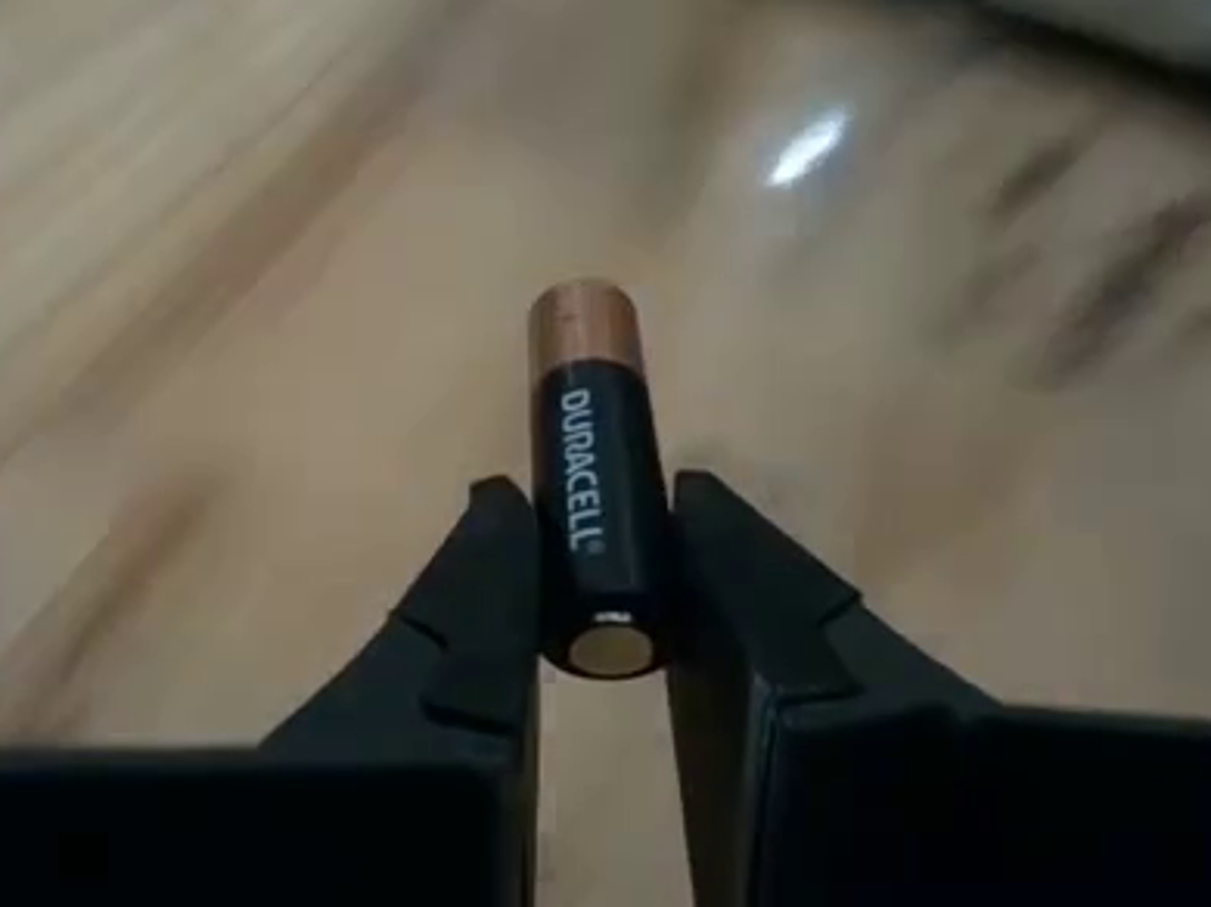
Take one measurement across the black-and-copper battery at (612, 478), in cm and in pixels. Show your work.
Actual size ≈ 1.3 cm
Edges: (532, 485), (662, 475)
Size in pixels = √((662 − 532)² + (485 − 475)²) = 130 px
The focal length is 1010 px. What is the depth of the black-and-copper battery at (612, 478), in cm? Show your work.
Distance from the camera = focal length × actual size / size in pixels = 1010 × 1.3 / 130 = 10.1 cm
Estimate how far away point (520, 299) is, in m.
0.404
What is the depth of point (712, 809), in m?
0.070
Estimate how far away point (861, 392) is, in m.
0.400
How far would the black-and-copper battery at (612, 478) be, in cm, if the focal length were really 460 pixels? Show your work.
Distance from the camera = focal length × actual size / size in pixels = 460 × 1.3 / 130 = 4.6 cm
